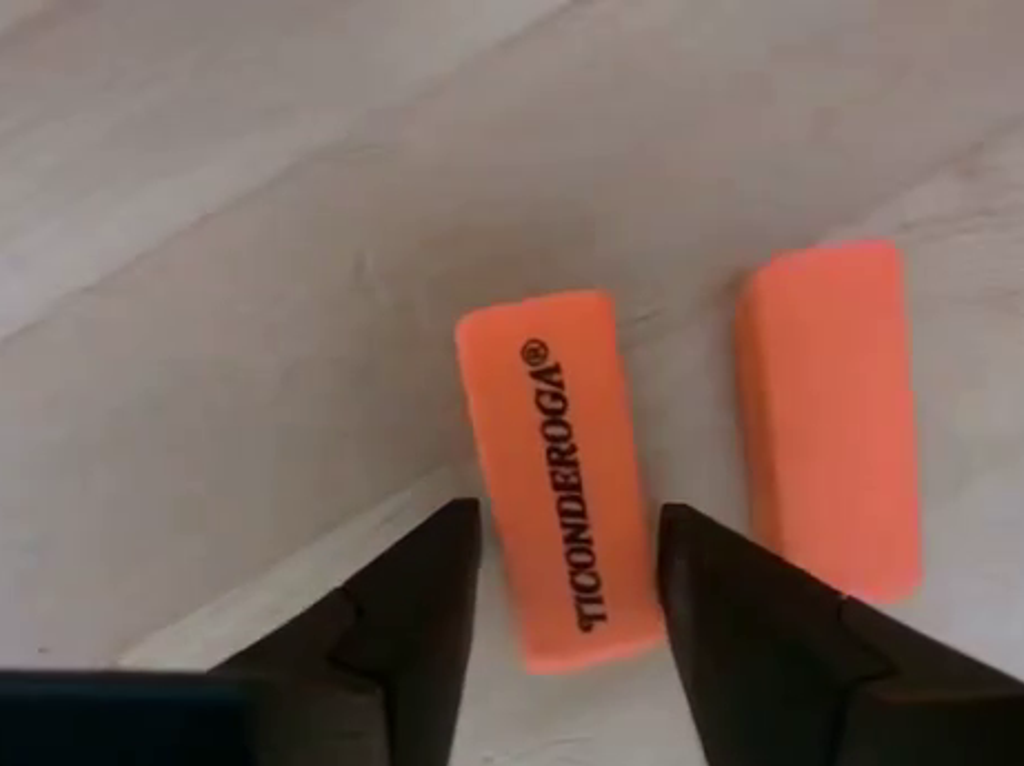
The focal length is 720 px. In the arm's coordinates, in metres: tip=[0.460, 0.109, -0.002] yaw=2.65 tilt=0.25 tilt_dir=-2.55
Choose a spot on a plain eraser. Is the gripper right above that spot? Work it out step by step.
Plain eraser: at (829, 418)
Spot straight below the gripper: (564, 532)
Error right in the picture ≈ 0.037 m
Error up in the picture ≈ 0.018 m
Picture right, in the arm's axes = (cos(yaw), sin(yaw)) = (cos(2.65), sin(2.65)) = (-0.882, 0.472)
Picture up, in the arm's axes = (-sin(yaw), cos(yaw)) = (-0.472, -0.882)
Move = error right * picture right + error up * picture up = 0.037 * (-0.882, 0.472) + 0.018 * (-0.472, -0.882) = (-0.041, 0.002) m
Goal = tip + move = (0.460, 0.109) + (-0.041, 0.002) = (0.419, 0.111) m
Distance to move = sqrt((-0.041)^2 + 0.002^2) = 0.041 m
Lined up (within 0.02 m)? 0.041 >= 0.02, so no
